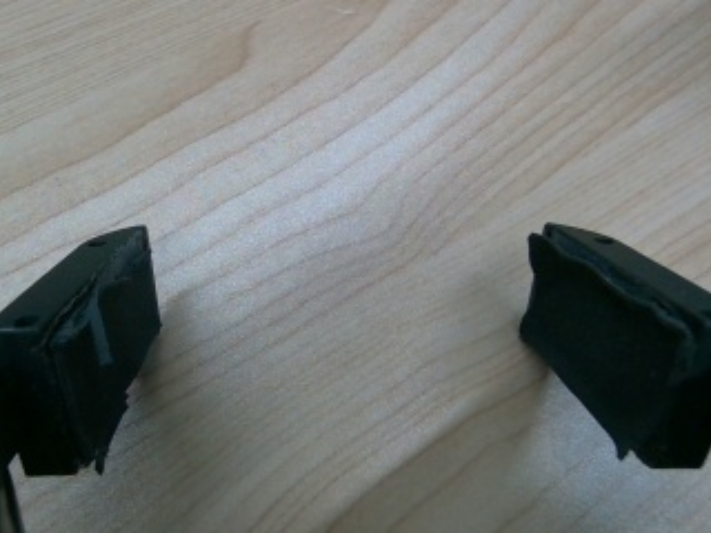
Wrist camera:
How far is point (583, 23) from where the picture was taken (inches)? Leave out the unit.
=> 5.8
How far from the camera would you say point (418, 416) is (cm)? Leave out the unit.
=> 9.7
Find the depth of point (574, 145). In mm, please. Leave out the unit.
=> 128
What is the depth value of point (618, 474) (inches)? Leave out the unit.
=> 3.7
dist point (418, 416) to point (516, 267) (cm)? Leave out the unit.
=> 4.1
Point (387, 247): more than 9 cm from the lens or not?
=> yes
